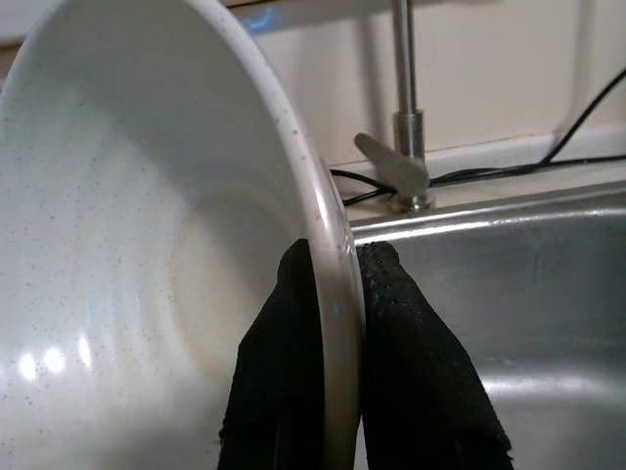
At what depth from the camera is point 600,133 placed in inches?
16.00

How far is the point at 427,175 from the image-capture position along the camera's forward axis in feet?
1.047

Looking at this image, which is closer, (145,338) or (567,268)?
(145,338)

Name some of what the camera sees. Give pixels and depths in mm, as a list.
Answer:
- faucet (404, 147): 348 mm

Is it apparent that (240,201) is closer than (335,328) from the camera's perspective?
No

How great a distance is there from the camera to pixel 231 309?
0.148 meters

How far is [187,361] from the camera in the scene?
15.6 cm

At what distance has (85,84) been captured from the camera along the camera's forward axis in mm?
128

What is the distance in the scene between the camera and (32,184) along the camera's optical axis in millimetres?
144

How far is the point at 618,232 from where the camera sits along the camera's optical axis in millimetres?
321

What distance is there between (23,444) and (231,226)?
0.107 meters

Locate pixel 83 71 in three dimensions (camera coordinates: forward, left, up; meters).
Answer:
(0.124, 0.073, 0.050)

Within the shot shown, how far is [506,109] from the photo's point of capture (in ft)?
1.315

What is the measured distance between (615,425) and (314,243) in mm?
416

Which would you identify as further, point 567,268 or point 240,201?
point 567,268

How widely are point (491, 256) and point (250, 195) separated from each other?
275 mm

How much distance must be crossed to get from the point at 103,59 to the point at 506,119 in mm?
395

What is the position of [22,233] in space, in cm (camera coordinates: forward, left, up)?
(14.8, 11.0, -0.1)
